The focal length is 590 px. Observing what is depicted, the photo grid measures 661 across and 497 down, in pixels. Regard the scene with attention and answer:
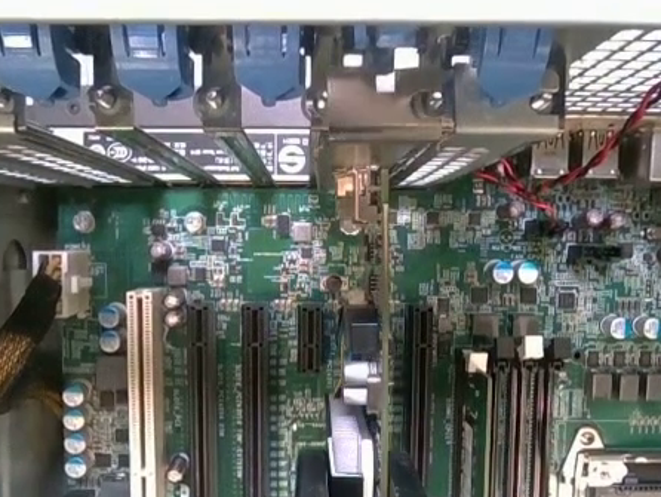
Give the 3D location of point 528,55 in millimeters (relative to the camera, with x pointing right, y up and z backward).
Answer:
(32, 31, -97)

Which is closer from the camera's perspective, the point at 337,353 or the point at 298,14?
the point at 298,14

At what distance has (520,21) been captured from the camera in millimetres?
70

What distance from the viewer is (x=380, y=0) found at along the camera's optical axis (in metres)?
0.069

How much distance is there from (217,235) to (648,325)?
0.540 ft

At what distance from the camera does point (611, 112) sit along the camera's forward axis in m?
0.186

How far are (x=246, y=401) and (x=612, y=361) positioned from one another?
0.464ft

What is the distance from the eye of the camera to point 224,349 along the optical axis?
0.719ft

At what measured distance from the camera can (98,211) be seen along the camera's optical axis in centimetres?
21.8

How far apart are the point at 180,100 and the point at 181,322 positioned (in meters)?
0.122

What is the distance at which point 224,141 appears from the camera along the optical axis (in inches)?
5.04

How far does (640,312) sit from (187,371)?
0.175 m

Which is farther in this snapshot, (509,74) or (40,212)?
(40,212)

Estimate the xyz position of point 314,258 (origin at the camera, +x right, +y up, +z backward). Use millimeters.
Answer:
(-6, -4, -221)

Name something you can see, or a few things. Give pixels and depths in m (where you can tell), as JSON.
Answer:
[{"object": "green motherboard", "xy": [267, 254], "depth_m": 0.220}, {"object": "gpu", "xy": [351, 441]}]

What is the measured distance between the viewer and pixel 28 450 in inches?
7.98

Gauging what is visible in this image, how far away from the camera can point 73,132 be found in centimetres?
11.8

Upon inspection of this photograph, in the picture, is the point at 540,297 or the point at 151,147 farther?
the point at 540,297
